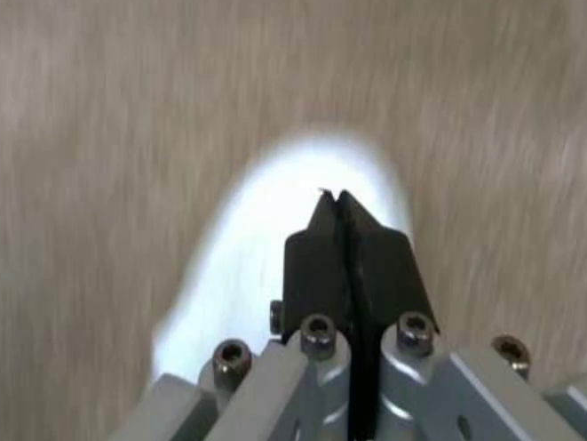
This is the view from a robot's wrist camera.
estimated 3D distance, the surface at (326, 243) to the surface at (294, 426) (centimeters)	5.3
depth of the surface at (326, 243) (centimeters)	12.4
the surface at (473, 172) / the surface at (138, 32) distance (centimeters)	28.6
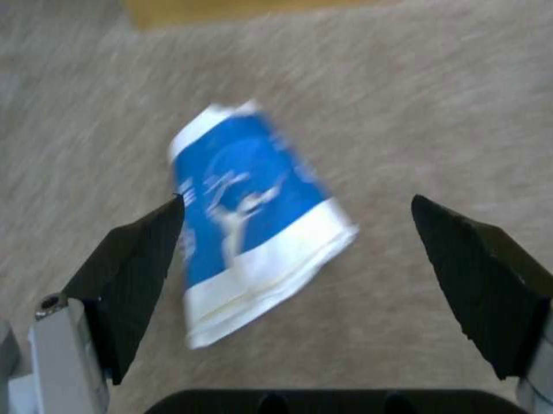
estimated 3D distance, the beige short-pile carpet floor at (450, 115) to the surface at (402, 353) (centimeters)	14.6
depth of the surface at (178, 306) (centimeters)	18.8
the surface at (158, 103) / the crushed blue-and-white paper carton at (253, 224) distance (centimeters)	13.6
